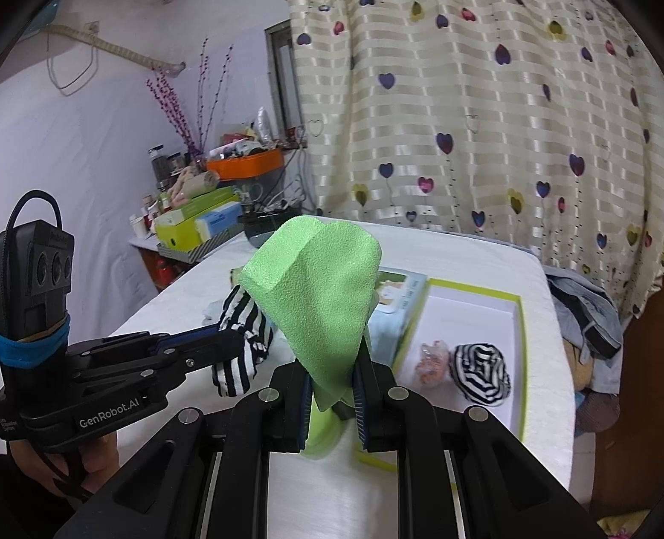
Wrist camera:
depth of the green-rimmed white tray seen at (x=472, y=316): 344mm
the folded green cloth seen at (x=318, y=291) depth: 90mm
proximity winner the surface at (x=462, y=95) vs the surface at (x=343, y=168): the surface at (x=462, y=95)
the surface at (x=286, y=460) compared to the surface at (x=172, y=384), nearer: the surface at (x=172, y=384)
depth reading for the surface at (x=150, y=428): 232mm
